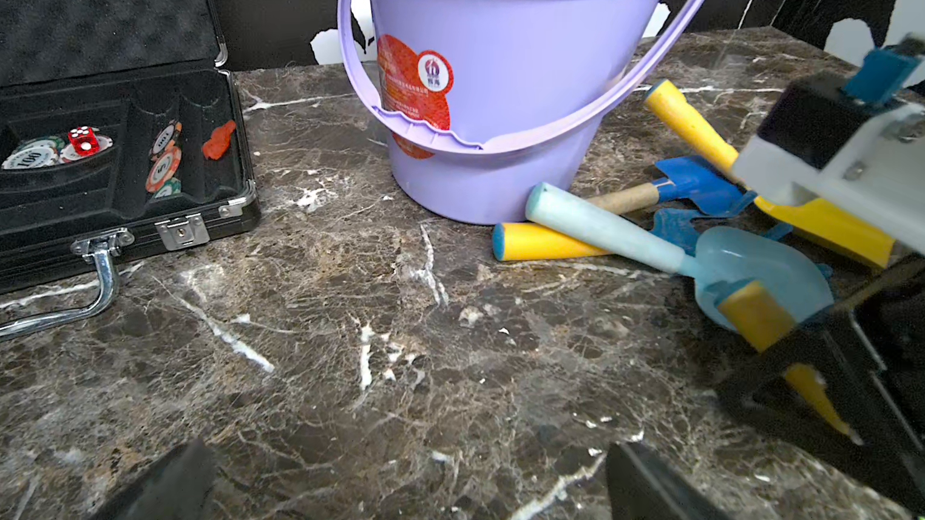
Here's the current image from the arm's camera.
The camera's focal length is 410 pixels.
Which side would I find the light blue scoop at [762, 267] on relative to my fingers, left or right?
From what I can see, right.

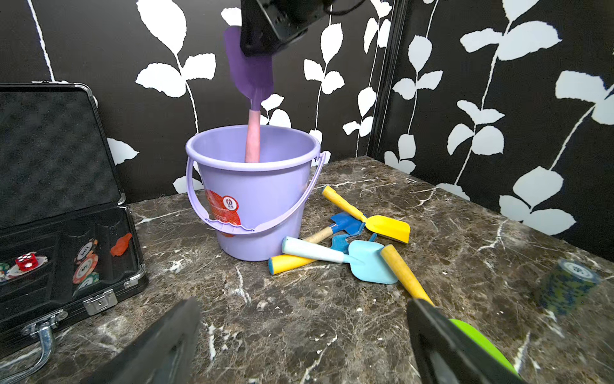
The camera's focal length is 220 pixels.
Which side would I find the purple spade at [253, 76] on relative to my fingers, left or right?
From what I can see, left.

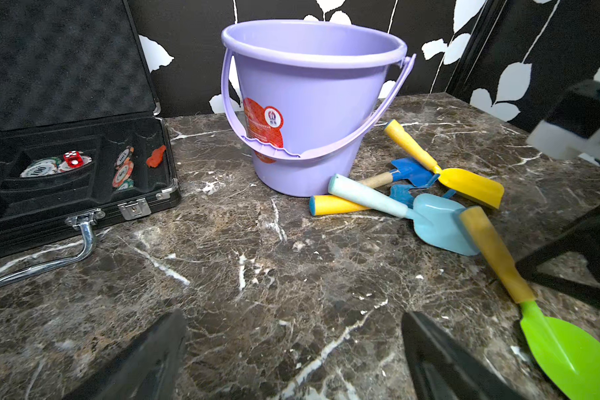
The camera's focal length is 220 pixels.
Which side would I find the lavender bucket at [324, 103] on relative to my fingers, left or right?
From what I can see, right.

